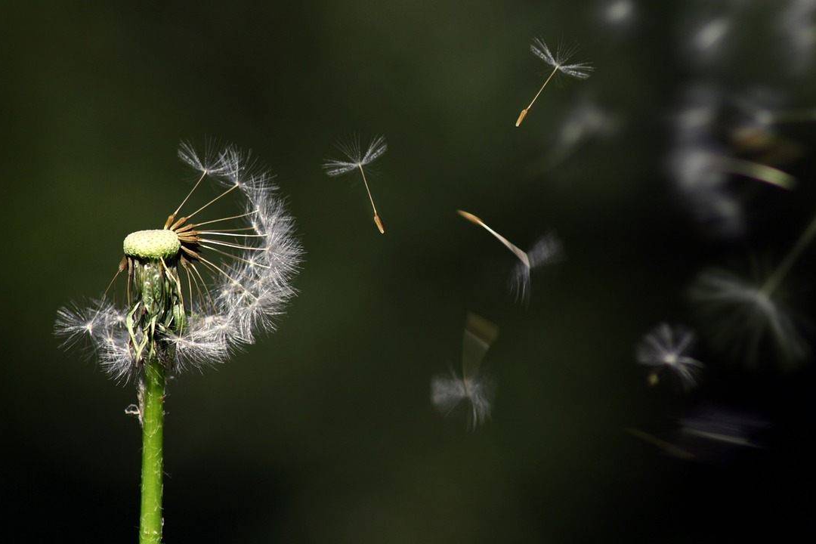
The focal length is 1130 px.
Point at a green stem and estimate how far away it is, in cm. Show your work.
Pixel: (152, 454)
Edges: (149, 543), (153, 357)
Apparent span = sqrt((153 - 149)^2 + (543 - 357)^2) = 186 px
Physical span: about 2.8 cm
Distance = focal length * physical span / apparent span = 1130 * 2.8 / 186 = 17.0 cm
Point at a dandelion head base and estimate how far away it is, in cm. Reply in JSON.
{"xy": [152, 244], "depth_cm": 16.6}
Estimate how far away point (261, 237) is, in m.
0.203
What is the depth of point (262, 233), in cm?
20.1
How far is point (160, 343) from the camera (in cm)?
17.0
